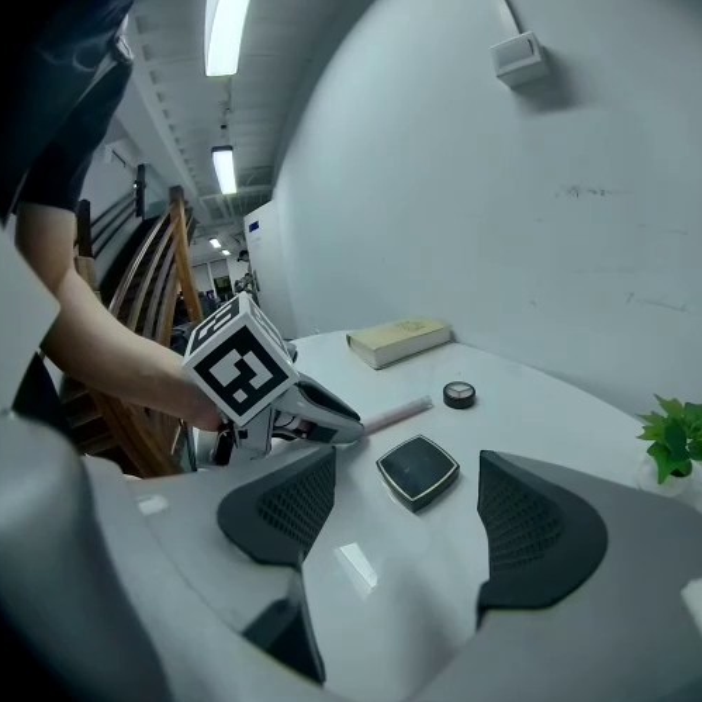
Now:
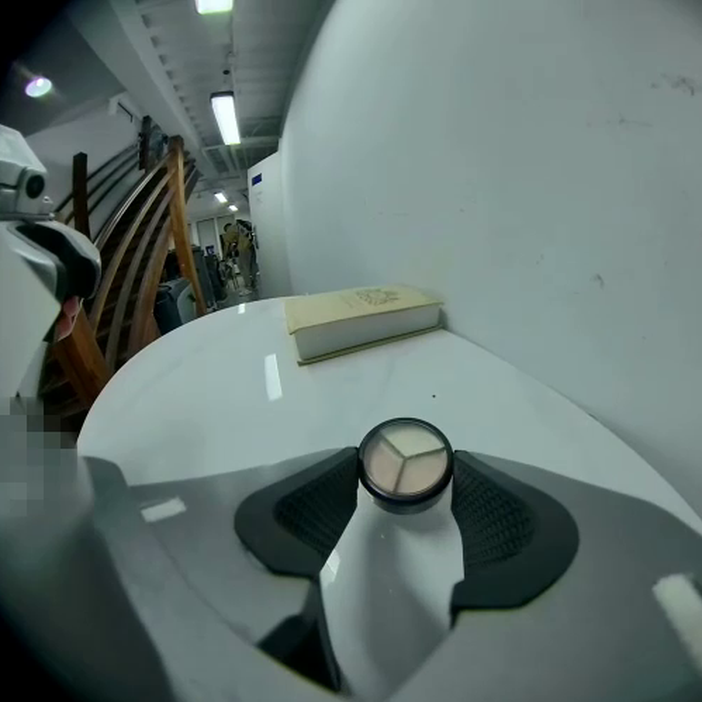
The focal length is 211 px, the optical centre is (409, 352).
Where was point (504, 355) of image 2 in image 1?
[494, 351]
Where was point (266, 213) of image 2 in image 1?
[266, 258]
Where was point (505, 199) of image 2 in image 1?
[483, 263]
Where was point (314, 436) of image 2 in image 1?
[406, 398]
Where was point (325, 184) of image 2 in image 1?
[338, 239]
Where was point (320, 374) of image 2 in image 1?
[390, 375]
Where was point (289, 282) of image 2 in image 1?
[293, 321]
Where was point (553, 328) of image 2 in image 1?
[518, 331]
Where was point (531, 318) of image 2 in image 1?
[505, 327]
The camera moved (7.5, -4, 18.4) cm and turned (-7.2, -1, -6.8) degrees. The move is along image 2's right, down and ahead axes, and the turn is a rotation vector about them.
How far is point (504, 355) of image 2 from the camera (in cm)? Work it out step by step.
In image 1: (494, 351)
Lens distortion: small
Corrected for the turn = (494, 351) rotated by (7.2, 1, 6.8) degrees = (500, 335)
Parallax in y = 335 - 355 = -20 px
Pixels from centre = 335 - 352 = -17 px
Depth = (focal length * move down - pixels from centre * move ahead) / parallax = (211 * (-4) - (-17) * 18.4) / (-20) = (-844 - (-312.8)) / (-20) = -531.2 / (-20) = 26.6 cm
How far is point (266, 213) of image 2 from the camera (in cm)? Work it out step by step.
In image 1: (266, 258)
Lens distortion: too large to triangulate
Depth by eye: about 220.3 cm
